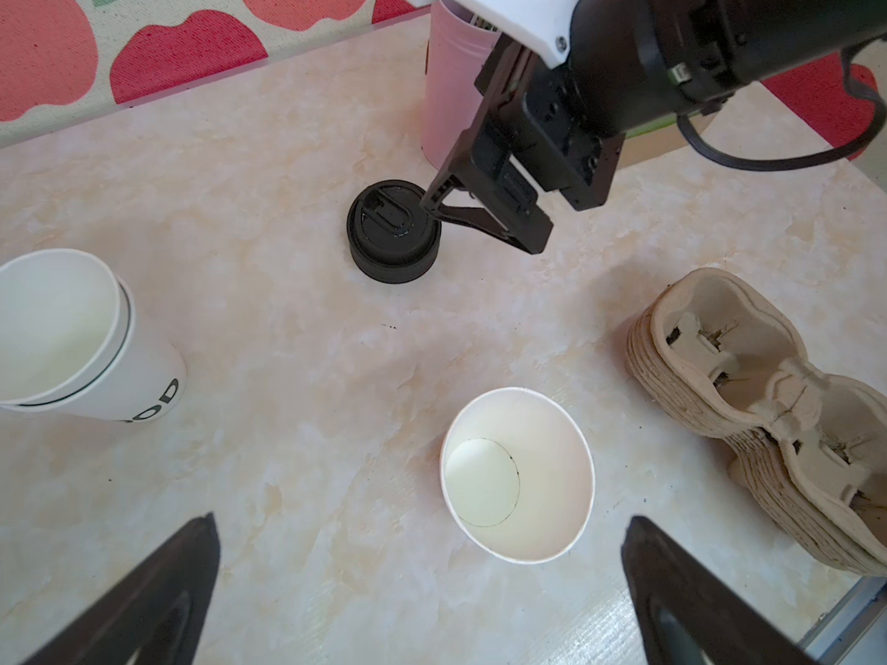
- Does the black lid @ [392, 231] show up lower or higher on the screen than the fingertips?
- The black lid @ [392, 231] is higher in the photo.
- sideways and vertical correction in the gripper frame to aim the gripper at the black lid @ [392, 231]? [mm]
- The alignment correction needed for the black lid @ [392, 231] in the gripper frame is 25 millimetres to the left and 37 millimetres down.
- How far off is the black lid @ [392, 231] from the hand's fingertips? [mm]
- The black lid @ [392, 231] is 316 millimetres away.
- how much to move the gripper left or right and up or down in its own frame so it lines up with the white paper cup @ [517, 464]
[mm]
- It's 79 millimetres to the right and 176 millimetres down.
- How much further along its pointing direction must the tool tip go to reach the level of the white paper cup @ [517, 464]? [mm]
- 181 millimetres along the approach axis.
